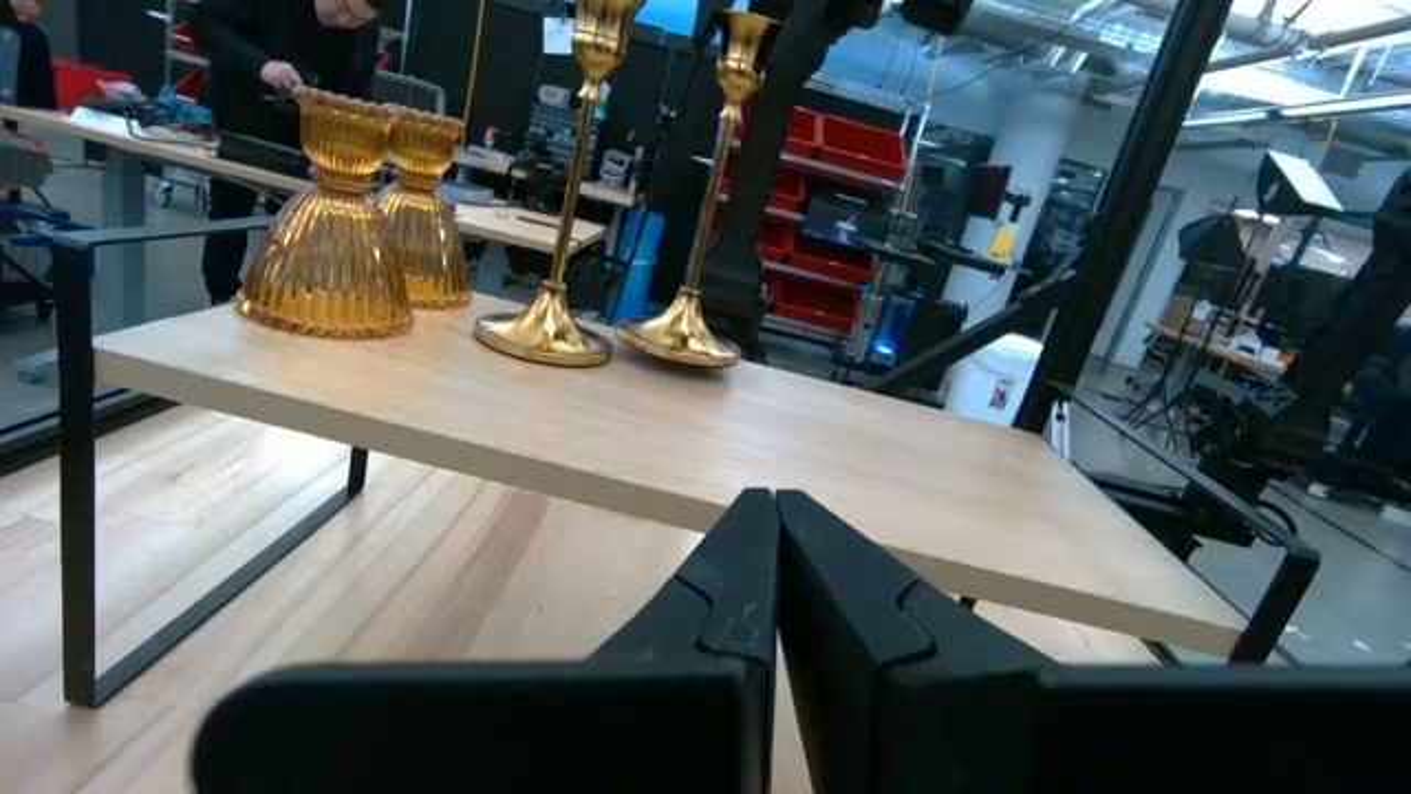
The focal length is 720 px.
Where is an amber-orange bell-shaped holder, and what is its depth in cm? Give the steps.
Location: (325, 287)
Edge pixels: (319, 334), (379, 108)
Size in the image = sqrt((379 - 319)**2 + (334 - 108)**2) = 234 px
Actual size ~ 9.5 cm
Distance = focal length * actual size / size in the image = 720 * 9.5 / 234 = 29.2 cm
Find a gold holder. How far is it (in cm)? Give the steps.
Location: (419, 212)
Edge pixels: (417, 111), (427, 307)
Size in the image = sqrt((427 - 417)**2 + (307 - 111)**2) = 196 px
Actual size ~ 9.4 cm
Distance = focal length * actual size / size in the image = 720 * 9.4 / 196 = 34.5 cm
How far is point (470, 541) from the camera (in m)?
0.435
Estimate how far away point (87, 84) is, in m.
2.298
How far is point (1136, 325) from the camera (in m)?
3.606
